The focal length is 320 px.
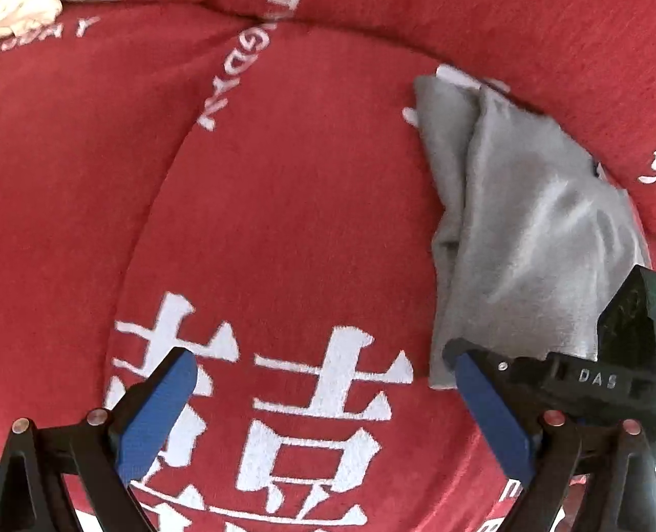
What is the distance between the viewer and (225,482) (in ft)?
0.50

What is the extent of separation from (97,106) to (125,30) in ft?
0.29

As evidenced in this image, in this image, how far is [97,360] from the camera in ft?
0.51

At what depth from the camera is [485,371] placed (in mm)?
91

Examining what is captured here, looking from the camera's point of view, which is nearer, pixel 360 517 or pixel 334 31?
pixel 360 517

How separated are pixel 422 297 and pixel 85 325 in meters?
0.22

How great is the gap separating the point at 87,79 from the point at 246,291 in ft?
0.72

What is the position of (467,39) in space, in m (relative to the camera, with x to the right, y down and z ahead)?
(0.133, -0.213, 0.220)

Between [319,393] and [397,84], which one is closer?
[319,393]

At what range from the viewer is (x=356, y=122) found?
22.5 cm

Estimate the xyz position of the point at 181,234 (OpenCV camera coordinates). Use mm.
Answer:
(-91, -20, 181)

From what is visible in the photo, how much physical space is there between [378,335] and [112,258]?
179 mm

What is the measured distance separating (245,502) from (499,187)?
0.982ft

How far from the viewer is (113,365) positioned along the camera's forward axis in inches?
6.07

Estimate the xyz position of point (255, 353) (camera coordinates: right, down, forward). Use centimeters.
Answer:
(-4.1, 5.0, 17.2)

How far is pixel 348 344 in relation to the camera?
0.18 meters

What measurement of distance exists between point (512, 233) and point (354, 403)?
0.583 ft

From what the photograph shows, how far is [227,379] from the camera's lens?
16.6 centimetres

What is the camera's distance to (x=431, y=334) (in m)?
0.20

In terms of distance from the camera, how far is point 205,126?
0.668 feet

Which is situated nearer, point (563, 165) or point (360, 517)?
point (360, 517)
